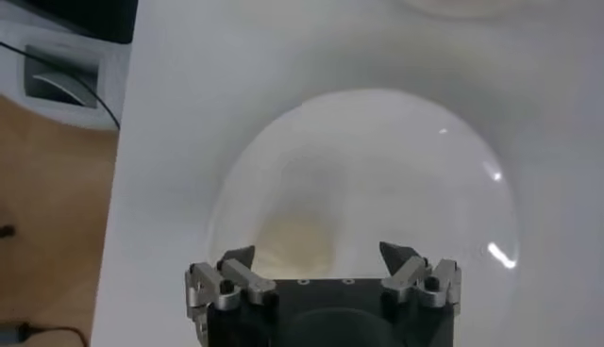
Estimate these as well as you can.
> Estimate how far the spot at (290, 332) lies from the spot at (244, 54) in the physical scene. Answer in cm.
~26.0cm
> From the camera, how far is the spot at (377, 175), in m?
~0.315m
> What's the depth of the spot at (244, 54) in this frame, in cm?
~30.3cm
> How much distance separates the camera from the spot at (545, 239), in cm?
~34.6cm
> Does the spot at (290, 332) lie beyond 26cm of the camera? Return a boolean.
false
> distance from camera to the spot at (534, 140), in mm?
~338mm
